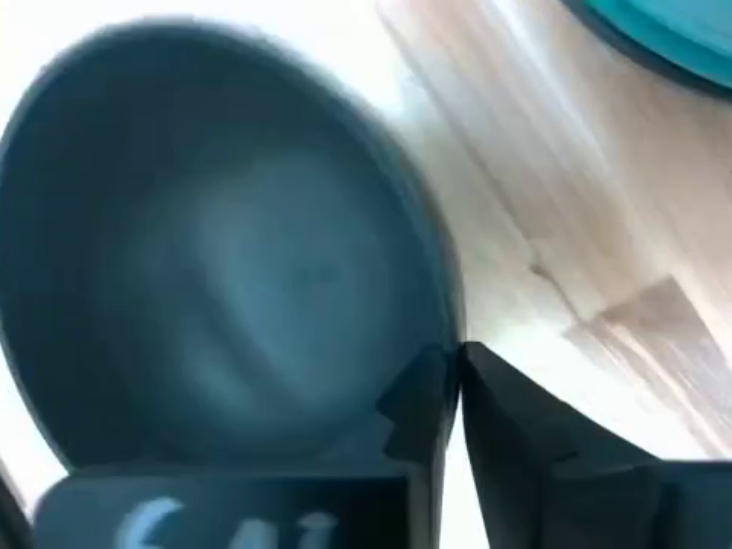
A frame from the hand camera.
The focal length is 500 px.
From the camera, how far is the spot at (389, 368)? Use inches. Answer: Roughly 6.1 inches
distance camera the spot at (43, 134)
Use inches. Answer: Roughly 5.8 inches
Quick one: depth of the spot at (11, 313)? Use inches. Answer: Roughly 6.2 inches
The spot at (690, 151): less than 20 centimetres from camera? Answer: Yes
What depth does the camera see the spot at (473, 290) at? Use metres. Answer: Roughly 0.176 metres
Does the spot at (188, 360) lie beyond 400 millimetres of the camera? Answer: No
